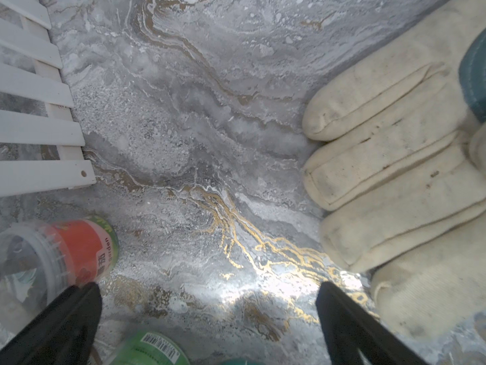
forward TCP travel left to the cream fabric glove at column 441, row 193: 42 mm
the cream fabric glove at column 441, row 193 left or right of hand: Right
